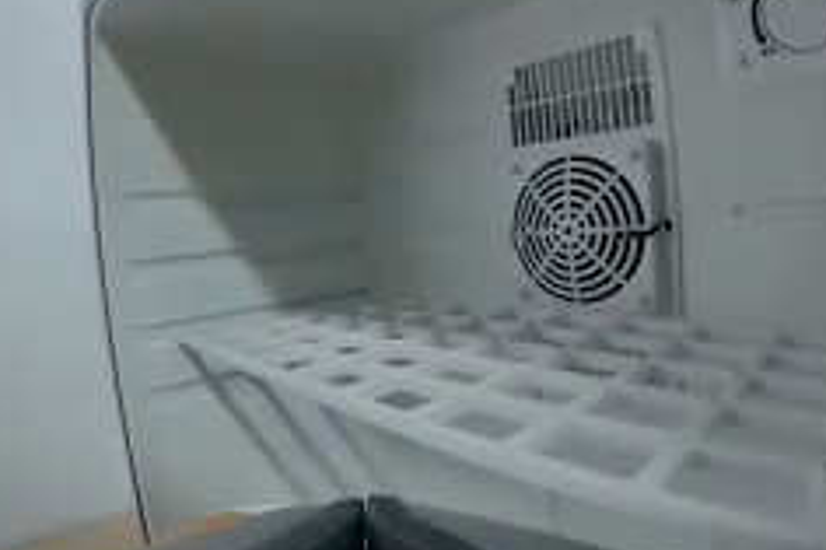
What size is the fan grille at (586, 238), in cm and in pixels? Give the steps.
Actual span: about 7.6 cm
Edge pixels: (533, 175), (625, 286)
Span in pixels = sqrt((625 - 533)^2 + (286 - 175)^2) = 144 px
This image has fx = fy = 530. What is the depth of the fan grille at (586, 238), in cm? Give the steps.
Depth = focal length * actual span / span in pixels = 530 * 7.6 / 144 = 28.0 cm
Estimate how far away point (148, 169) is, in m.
0.295
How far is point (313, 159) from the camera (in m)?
0.355
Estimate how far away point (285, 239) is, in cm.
34.6
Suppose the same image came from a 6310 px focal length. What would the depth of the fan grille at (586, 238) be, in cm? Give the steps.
Depth = focal length * actual span / span in pixels = 6310 * 7.6 / 144 = 333.0 cm
